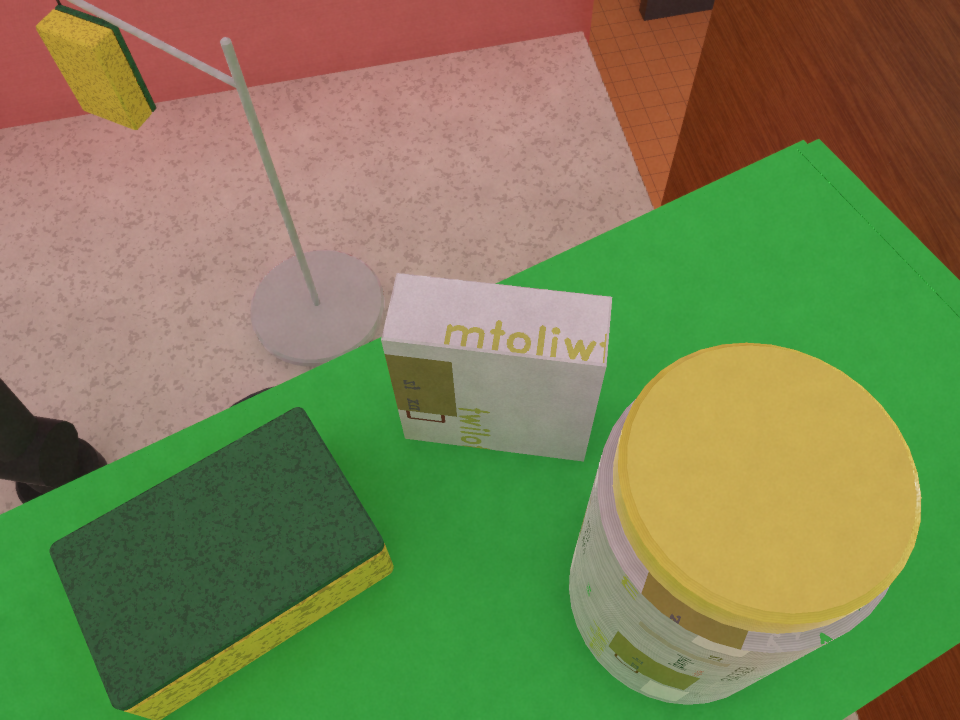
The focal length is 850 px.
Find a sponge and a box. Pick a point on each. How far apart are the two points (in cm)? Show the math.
Sponge: at (218, 565), depth ~ 29.3 cm
Box: at (496, 364), depth ~ 28.4 cm
Offset in the image plane ~ 11.8 cm
Depth offset = 29.3 - 28.4 = 0.9 cm
Total distance = sqrt(offset in the image plane**2 + depth offset**2) = sqrt(11.8**2 + 0.9**2) = 11.8 cm
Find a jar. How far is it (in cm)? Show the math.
Position in the image: (739, 522)
Opposite edges: (655, 376), (806, 654)
Size in pixels = sqrt((806 - 655)**2 + (654 - 376)**2) = 316 px
True size ~ 7.7 cm
Depth = focal length * true size / size in pixels = 850 * 7.7 / 316 = 20.7 cm
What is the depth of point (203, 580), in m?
0.29
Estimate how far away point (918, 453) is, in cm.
34.7
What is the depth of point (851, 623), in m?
0.21
